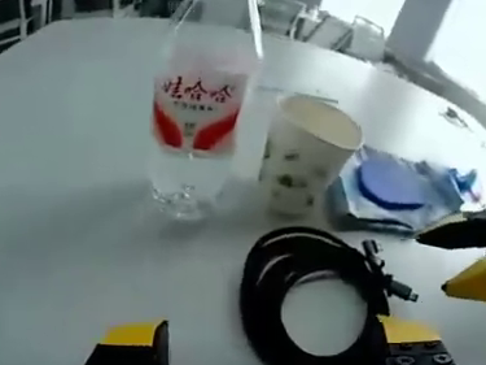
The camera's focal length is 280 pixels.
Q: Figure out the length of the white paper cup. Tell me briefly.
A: It measures roughly 9.7 centimeters.
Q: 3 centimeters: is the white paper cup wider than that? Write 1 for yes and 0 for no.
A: 1
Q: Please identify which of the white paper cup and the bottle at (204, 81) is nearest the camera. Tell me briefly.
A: The bottle is closer to the camera.
